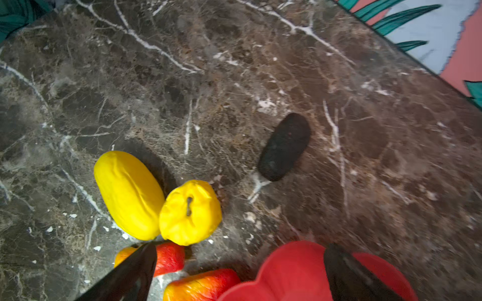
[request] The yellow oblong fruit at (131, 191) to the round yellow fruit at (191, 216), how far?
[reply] about 0.075 metres
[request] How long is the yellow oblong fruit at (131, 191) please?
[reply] about 0.110 metres
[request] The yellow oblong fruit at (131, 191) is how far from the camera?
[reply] about 0.189 metres
